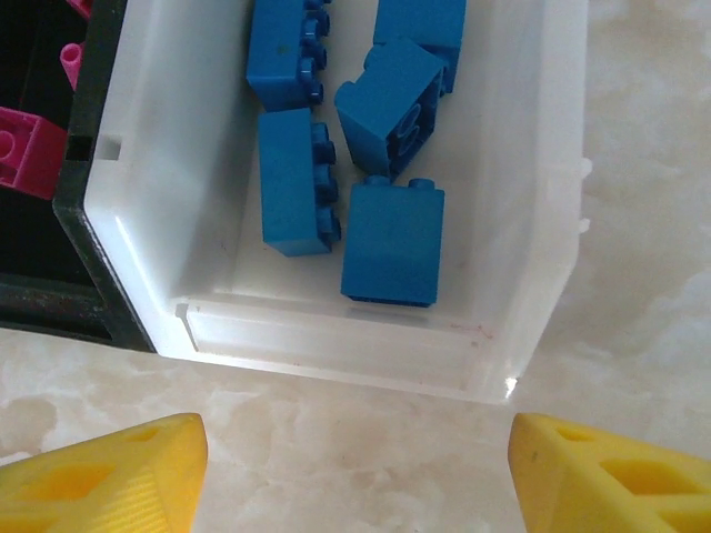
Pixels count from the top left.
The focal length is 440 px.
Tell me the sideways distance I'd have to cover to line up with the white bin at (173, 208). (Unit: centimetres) 5.6 left
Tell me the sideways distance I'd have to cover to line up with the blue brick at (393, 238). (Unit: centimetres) 1.2 right
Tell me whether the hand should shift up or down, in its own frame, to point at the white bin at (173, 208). up
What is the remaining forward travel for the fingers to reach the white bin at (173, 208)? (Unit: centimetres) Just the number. 5.9
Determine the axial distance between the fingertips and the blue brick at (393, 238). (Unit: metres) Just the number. 0.067
